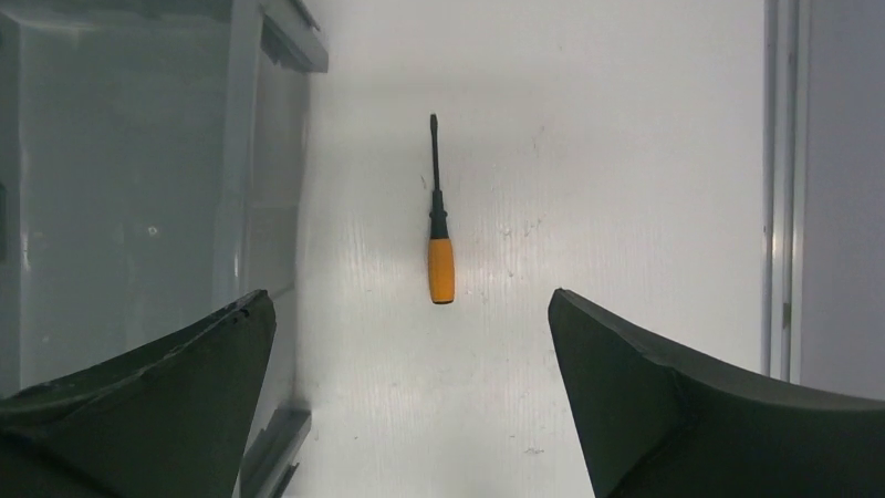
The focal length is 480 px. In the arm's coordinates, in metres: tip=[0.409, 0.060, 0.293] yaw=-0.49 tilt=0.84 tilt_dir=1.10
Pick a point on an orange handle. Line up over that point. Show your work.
Orange handle: pixel (440, 246)
Going straight down, the gripper lands at: (422, 243)
Offset right in the image ~ 0.016 m
Offset up in the image ~ 0.000 m
Image right, in the arm's axes = (cos(yaw), sin(yaw)) = (cos(-0.49), sin(-0.49)) = (0.882, -0.471)
Image up, in the arm's axes = (-sin(yaw), cos(yaw)) = (0.471, 0.882)
Move = offset right * image right + offset up * image up = 0.016 * (0.882, -0.471) + 0.000 * (0.471, 0.882) = (0.014, -0.008) m
New position = tip + move = (0.409, 0.060) + (0.014, -0.008) = (0.423, 0.052) m
Distance to move = sqrt(0.014**2 + (-0.008)**2) = 0.016 m
Lined up before moving (within 0.02 m)? 0.016 < 0.02, so yes
